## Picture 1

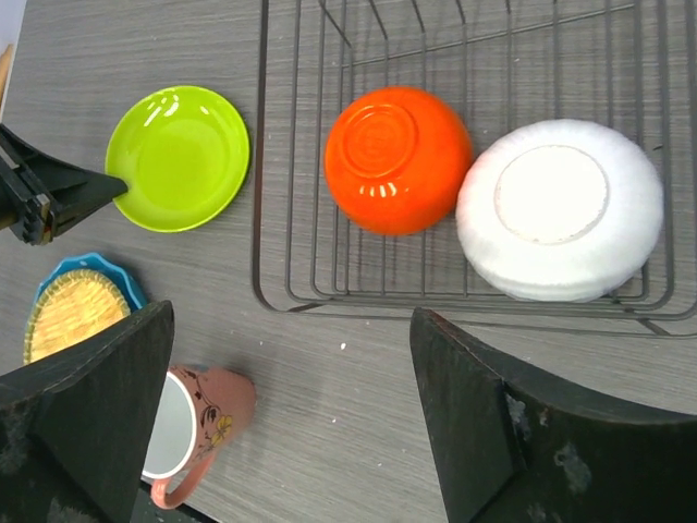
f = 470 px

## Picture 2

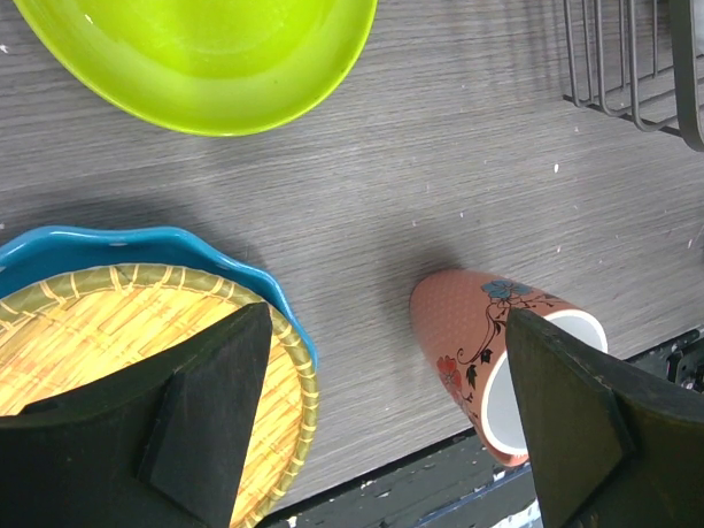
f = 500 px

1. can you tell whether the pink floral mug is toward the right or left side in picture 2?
Right.
